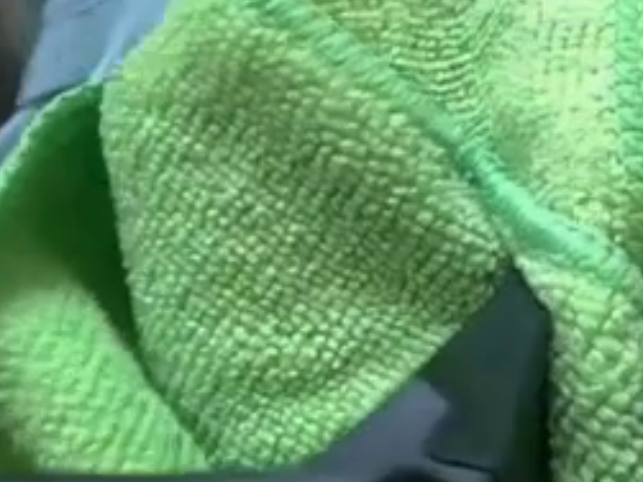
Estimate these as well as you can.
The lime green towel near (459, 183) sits 97 mm from the camera.
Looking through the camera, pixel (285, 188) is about 106 mm away.
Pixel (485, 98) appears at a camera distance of 99 mm.
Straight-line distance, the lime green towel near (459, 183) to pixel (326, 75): 20 mm.
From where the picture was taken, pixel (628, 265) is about 86 mm away.
